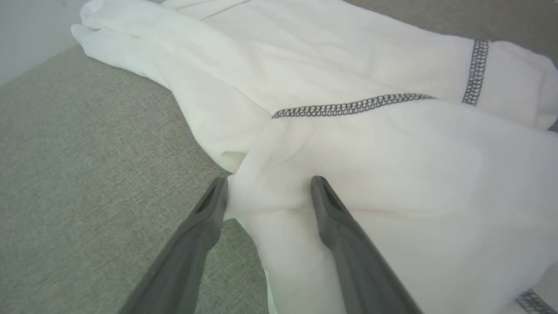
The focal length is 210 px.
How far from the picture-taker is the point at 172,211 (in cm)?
12.3

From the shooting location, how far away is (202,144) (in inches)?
5.34

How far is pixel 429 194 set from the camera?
10.3 cm

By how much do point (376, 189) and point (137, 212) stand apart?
132 millimetres

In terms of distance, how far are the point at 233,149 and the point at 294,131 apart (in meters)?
0.037

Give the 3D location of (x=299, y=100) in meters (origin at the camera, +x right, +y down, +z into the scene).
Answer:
(0.015, -0.035, 0.147)

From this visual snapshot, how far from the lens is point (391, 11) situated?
8.81 inches

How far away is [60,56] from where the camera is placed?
0.669ft

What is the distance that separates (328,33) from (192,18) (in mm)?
121

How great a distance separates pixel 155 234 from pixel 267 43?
16.4 centimetres

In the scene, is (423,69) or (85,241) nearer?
(85,241)

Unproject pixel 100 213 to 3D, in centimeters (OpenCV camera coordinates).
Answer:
(-10.2, 3.5, 12.2)

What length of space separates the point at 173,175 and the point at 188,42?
0.112m

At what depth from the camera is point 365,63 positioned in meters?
0.170

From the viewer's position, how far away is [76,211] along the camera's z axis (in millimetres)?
123

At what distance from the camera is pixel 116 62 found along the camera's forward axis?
0.184 meters

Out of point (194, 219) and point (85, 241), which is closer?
point (194, 219)

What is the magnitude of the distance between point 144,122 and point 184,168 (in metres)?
0.051

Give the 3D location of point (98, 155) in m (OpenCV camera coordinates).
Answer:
(-0.119, 0.003, 0.140)

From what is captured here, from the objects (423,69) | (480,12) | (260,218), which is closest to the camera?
(260,218)

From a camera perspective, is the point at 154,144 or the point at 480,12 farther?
the point at 480,12

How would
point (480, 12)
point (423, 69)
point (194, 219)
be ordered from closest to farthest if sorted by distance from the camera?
point (194, 219)
point (423, 69)
point (480, 12)

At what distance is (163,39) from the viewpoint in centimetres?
17.9
